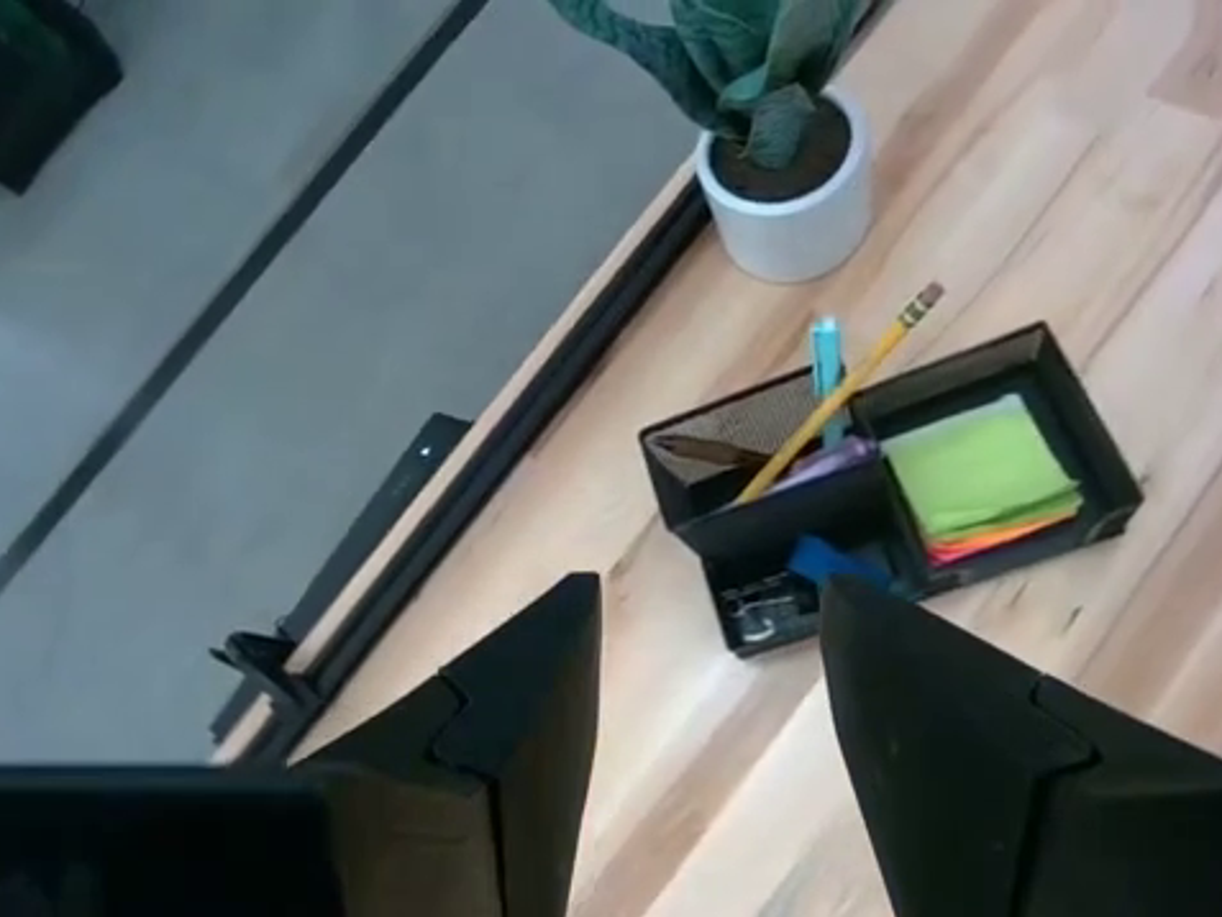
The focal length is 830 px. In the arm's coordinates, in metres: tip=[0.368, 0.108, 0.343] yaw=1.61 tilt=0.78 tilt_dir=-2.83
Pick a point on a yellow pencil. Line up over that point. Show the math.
Yellow pencil: at (846, 388)
Going straight down, the gripper lands at: (842, 765)
Error right in the picture ≈ 0.021 m
Error up in the picture ≈ 0.155 m
Picture right, in the arm's axes = (cos(yaw), sin(yaw)) = (cos(1.61), sin(1.61)) = (-0.039, 0.999)
Picture up, in the arm's axes = (-sin(yaw), cos(yaw)) = (-0.999, -0.039)
Move = error right · picture right + error up · picture up = 0.021 · (-0.039, 0.999) + 0.155 · (-0.999, -0.039) = (-0.156, 0.015) m
Target = tip + move = (0.368, 0.108) + (-0.156, 0.015) = (0.212, 0.123) m
Length of the move = √((-0.156)² + 0.015²) = 0.157 m
Lined up before moving (within 0.02 m)? 0.157 ≥ 0.02, so no
